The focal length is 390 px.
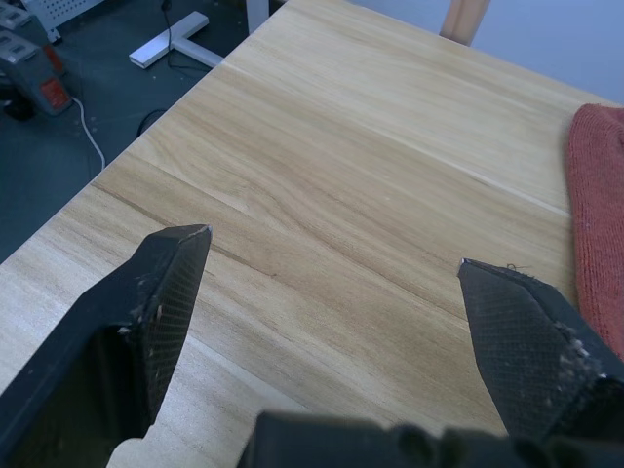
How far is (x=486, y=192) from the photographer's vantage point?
211 mm

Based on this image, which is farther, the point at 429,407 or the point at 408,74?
the point at 408,74

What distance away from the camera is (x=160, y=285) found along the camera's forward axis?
0.217 ft

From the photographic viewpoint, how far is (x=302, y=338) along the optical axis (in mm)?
166

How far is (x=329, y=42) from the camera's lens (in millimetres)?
284

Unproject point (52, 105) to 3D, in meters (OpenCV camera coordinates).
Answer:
(-0.663, -0.328, 0.968)

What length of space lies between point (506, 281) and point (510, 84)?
0.228m

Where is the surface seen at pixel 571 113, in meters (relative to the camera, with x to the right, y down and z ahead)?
(0.168, -0.078, 0.244)

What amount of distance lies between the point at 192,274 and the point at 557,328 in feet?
0.240

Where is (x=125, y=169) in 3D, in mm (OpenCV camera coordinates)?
(-106, -37, 216)

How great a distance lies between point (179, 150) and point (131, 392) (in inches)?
7.23

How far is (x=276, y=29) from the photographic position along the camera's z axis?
0.292 metres

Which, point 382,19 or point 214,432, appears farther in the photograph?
point 382,19

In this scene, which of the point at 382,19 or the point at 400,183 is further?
the point at 382,19

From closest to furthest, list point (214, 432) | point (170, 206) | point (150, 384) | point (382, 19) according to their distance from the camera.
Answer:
point (150, 384) < point (214, 432) < point (170, 206) < point (382, 19)

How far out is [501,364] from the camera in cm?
8.0

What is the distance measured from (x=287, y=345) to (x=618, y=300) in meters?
0.158

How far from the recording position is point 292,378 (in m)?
0.158

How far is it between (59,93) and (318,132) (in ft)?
3.371

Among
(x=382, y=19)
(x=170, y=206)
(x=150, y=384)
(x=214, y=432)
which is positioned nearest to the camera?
(x=150, y=384)

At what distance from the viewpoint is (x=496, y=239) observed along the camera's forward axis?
19.5 cm

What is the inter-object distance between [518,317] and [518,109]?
0.216 meters

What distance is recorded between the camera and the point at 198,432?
147 millimetres
